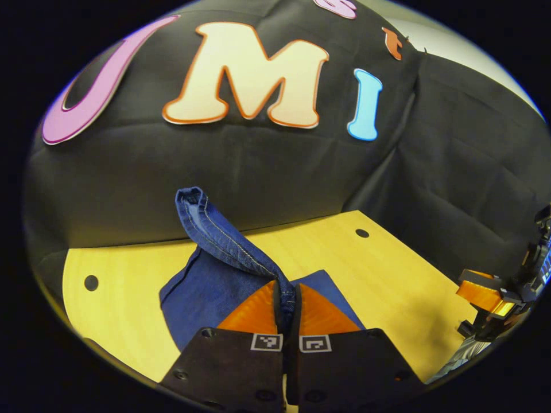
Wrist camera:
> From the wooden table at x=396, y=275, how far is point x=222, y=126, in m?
The distance from the wooden table at x=396, y=275 to point x=222, y=126 is 0.61 meters.
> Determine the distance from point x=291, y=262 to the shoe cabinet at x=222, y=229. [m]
This photo doesn't show any shoe cabinet.
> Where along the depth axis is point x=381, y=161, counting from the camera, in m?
The camera is separated from point x=381, y=161 by 0.73 meters.
